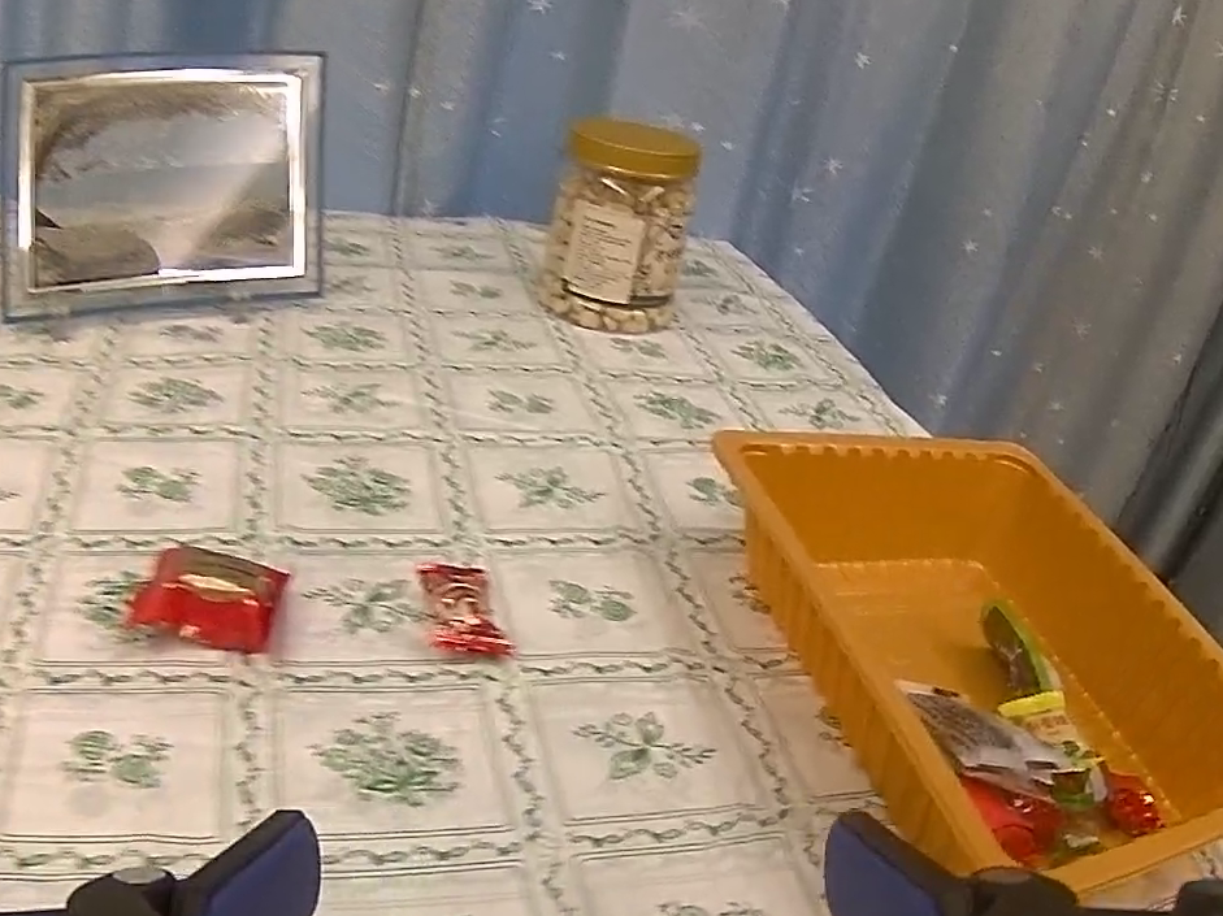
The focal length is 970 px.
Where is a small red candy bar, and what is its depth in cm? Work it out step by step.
Pixel: (212, 598)
Edges: (196, 642), (217, 552)
Span in the image = √((217 − 196)² + (642 − 552)²) = 92 px
Real span ≈ 3.7 cm
Distance = focal length × real span / span in the image = 970 × 3.7 / 92 = 39.0 cm
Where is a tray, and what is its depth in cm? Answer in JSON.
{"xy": [876, 546], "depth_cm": 50.9}
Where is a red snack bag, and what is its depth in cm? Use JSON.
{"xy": [458, 593], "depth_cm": 41.2}
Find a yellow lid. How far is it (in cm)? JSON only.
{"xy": [616, 147], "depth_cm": 61.8}
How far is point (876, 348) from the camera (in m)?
1.122
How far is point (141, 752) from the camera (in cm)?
33.0
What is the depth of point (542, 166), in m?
0.891
